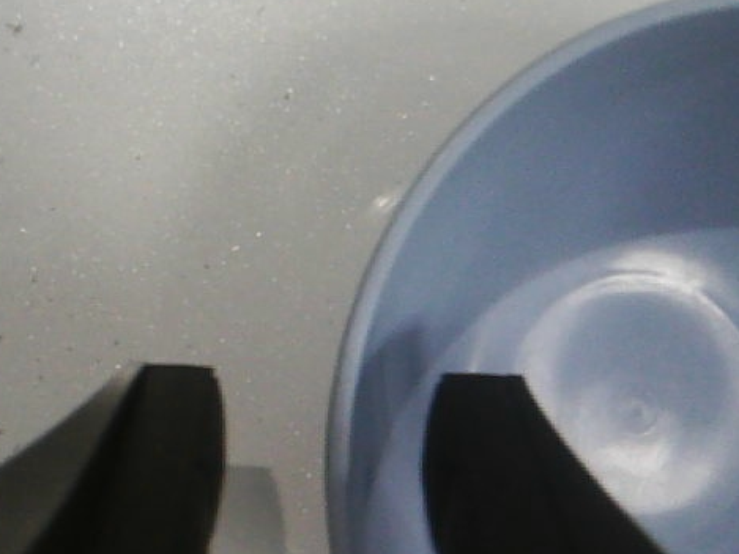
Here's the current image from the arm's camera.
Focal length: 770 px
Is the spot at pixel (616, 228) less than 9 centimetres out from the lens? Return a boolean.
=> False
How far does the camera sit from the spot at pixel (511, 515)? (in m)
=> 0.086 metres.
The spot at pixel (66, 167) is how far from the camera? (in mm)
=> 155 millimetres.
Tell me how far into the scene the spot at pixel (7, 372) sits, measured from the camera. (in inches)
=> 6.0 inches.
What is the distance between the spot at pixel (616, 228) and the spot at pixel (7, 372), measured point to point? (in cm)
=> 12.5 centimetres.
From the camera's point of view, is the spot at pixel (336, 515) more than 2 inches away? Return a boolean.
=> True
